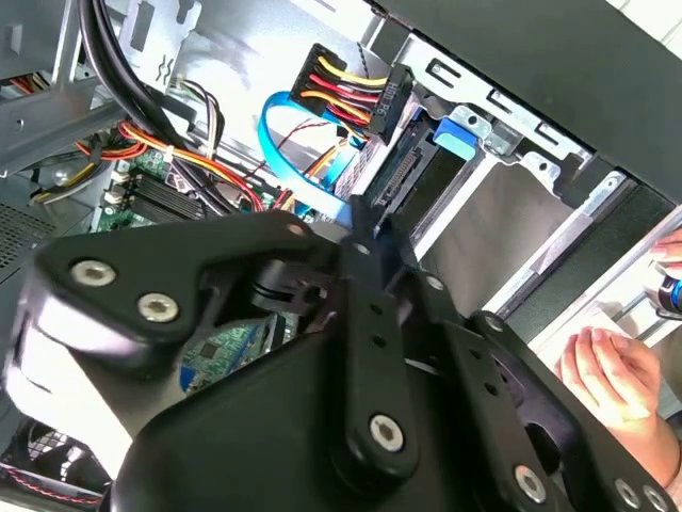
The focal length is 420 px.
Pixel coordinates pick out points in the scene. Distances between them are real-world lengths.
Please compute the straight-line distance between pixel [145, 387] and pixel [87, 314].
Answer:
Roughly 0.6 inches.
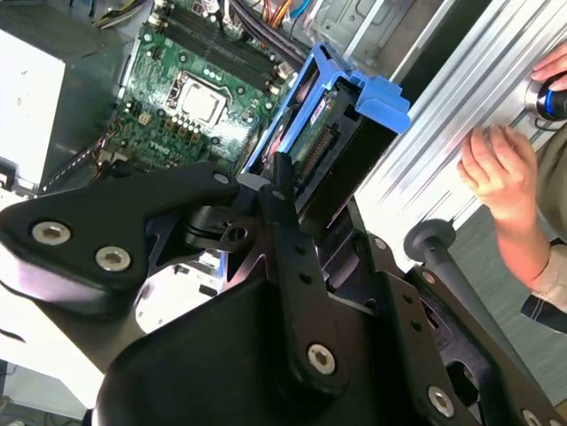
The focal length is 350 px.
Please compute the straight-line distance between pixel [324, 225] and pixel [485, 351].
Answer:
Roughly 2.7 inches.
